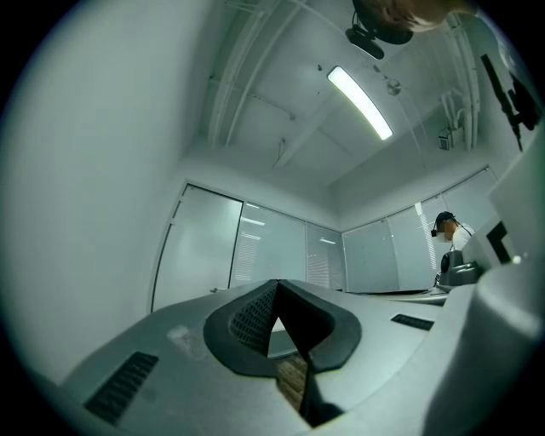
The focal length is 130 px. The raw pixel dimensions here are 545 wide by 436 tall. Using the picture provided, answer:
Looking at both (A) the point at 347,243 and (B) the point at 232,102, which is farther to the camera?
(A) the point at 347,243

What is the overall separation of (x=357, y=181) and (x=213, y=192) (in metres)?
3.326

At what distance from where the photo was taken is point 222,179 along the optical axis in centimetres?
197.9

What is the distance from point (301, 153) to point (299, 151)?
0.086 m

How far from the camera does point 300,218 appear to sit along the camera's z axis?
253.6cm

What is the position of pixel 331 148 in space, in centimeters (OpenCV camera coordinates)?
(125.1, -152.2, 252.4)

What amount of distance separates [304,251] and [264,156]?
7.152ft

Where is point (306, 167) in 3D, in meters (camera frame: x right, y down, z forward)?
(0.776, -1.251, 3.060)

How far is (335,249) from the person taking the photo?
110.85 inches

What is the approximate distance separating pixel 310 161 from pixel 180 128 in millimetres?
2662

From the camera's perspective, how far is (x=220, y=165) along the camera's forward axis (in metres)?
2.036

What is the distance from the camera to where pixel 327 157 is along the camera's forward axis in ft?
9.024

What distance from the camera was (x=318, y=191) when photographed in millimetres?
3295

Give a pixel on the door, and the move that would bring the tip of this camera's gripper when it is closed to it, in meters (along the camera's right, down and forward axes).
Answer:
(200, 250), offset (-0.957, 0.376, 1.369)

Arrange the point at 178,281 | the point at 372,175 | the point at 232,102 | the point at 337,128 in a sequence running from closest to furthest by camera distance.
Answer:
the point at 178,281
the point at 232,102
the point at 337,128
the point at 372,175

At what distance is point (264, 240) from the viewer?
1986 millimetres

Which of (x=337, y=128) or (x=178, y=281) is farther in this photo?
(x=337, y=128)

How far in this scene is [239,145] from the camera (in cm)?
244.1
